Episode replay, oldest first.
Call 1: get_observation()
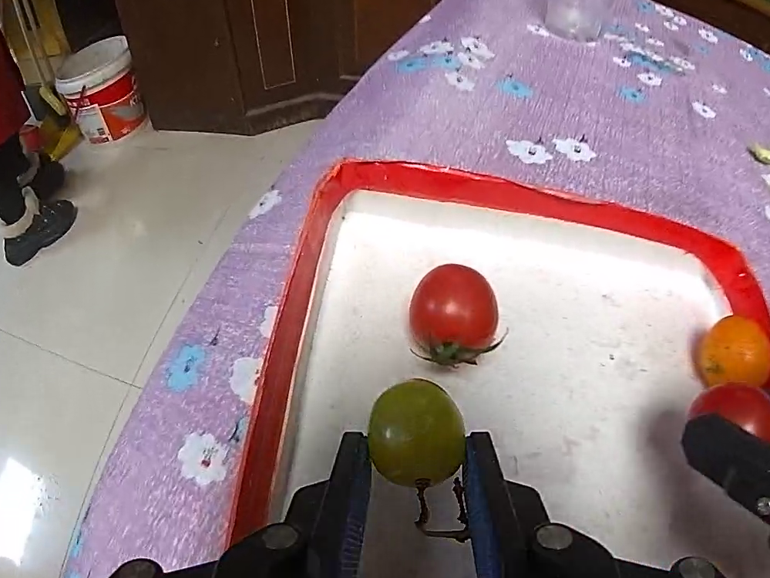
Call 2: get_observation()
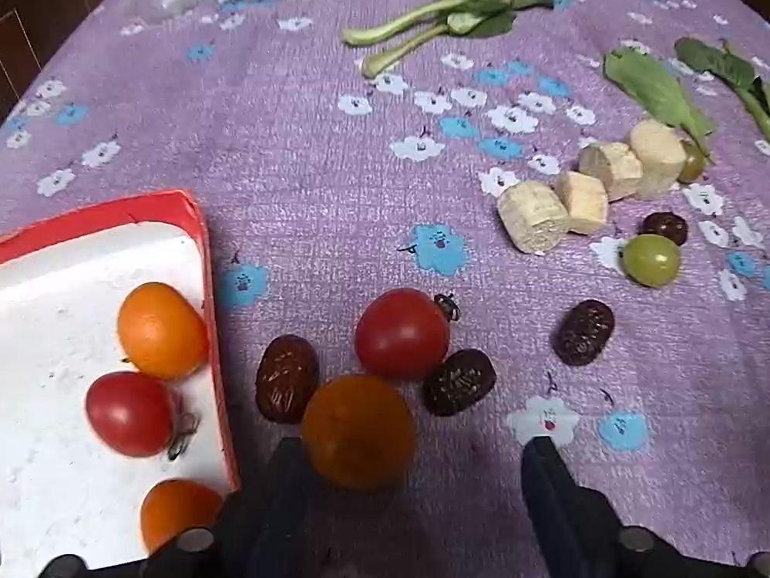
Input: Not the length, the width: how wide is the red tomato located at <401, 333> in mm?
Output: About 33 mm.
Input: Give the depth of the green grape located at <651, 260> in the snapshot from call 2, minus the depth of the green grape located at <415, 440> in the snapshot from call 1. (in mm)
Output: 76 mm.
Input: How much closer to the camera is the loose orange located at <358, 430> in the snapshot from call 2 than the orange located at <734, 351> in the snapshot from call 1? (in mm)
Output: 27 mm.
